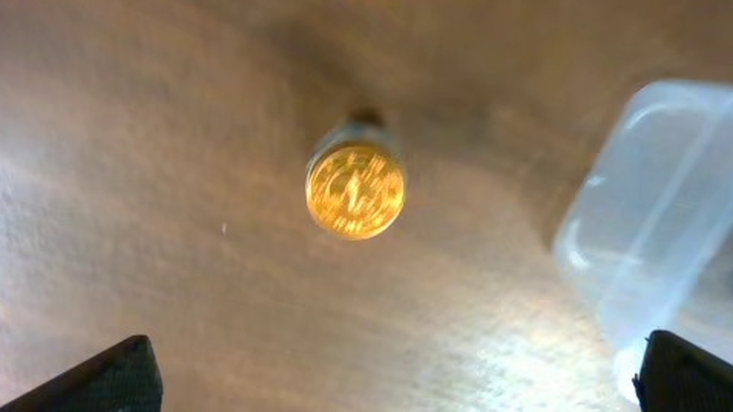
Prompt: From the camera, how far is point x=718, y=284? Roughly is fine. Reply in plain English.
Response: Somewhere near 0.28 meters.

Prompt: How far back from the lens is point x=693, y=285? Roughly is fine. Reply in plain English.
Response: Roughly 0.28 meters from the viewpoint.

Prompt: What's the distance to point x=555, y=368 from the camera position? Roughly is fine. Reply in plain English.
Response: Looks like 0.29 meters.

Prompt: Of point x=328, y=114 and point x=287, y=411, which one is farther from the camera? Reply in plain English.
Response: Point x=287, y=411 is the more distant one.

Prompt: Find the distance between point x=86, y=297 and the camera. Roughly is fine. Reply in plain English.
Response: Roughly 0.27 meters.

